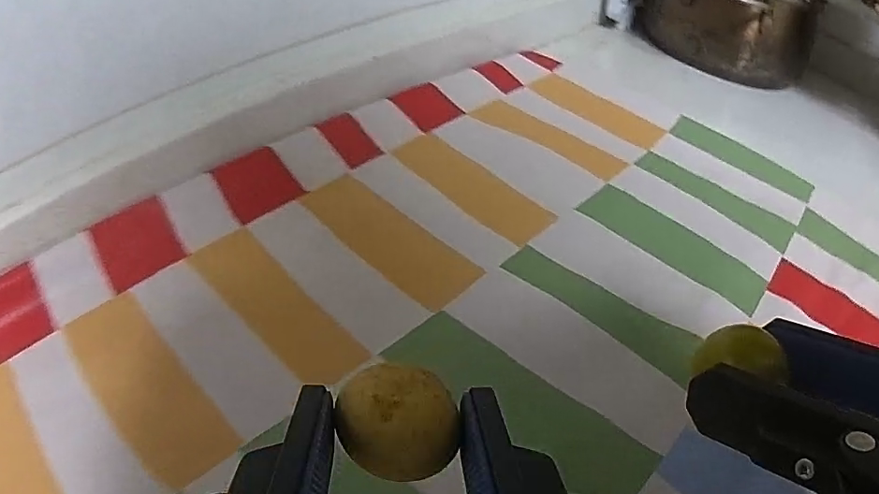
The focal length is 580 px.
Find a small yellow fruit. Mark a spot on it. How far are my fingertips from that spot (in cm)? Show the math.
Where the fingertips would meet: pixel (394, 408), depth ≈ 13.1 cm
Small yellow fruit: pixel (394, 414), depth ≈ 11.4 cm
Ahead = object depth - fingertip depth = 11.4 - 13.1 = -1.7 cm
Right of the fingertips ≈ 0.0 cm
Down from the fingertips ≈ -0.3 cm
Distance = √(ahead² + right² + down²) = √((-1.7)² + 0.0² + (-0.3)²) = 1.7 cm
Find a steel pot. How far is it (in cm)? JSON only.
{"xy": [742, 25], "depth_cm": 43.0}
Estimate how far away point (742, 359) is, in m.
0.13
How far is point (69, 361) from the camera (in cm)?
22.4
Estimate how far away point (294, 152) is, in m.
0.33
